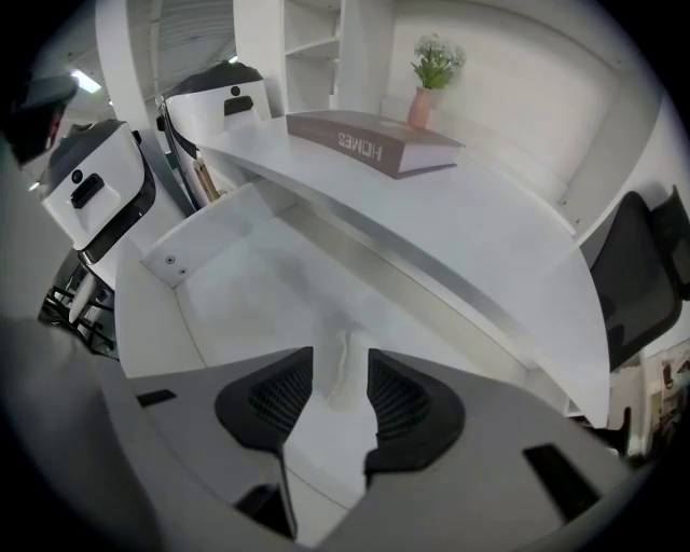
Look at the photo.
**Which is at a greater distance from the camera, the drawer floor at (247,281) or the spot at pixel (450,175)?
A: the spot at pixel (450,175)
B: the drawer floor at (247,281)**
B: the drawer floor at (247,281)

**Can you see whether the spot at pixel (405,211) or the spot at pixel (268,343) is farther from the camera?
A: the spot at pixel (405,211)
B: the spot at pixel (268,343)**
B: the spot at pixel (268,343)

**What's the distance from my viewpoint to the spot at pixel (209,211)?
A: 5.5 in
B: 8.2 in
C: 2.4 in
D: 3.6 in**
B: 8.2 in

**Depth to the spot at pixel (320,174), please.
A: 6.1 in
B: 3.4 in**
A: 6.1 in

**At what distance from the camera does the spot at pixel (323,299) appear?
A: 16.0 in
B: 5.5 in
C: 9.4 in
D: 3.2 in**
C: 9.4 in

**What distance is there between the spot at pixel (450,175) and the drawer floor at (247,281)?
A: 29.1 in
B: 61.1 in
C: 128.6 in
D: 13.8 in**
D: 13.8 in

**Depth to the spot at pixel (354,339), please.
A: 1.4 in
B: 2.6 in
C: 8.3 in
D: 4.6 in**
C: 8.3 in

**Distance of the spot at pixel (405,211) relative to the spot at pixel (268,343)?
A: 9.1 in
B: 3.5 in
C: 5.7 in**
A: 9.1 in

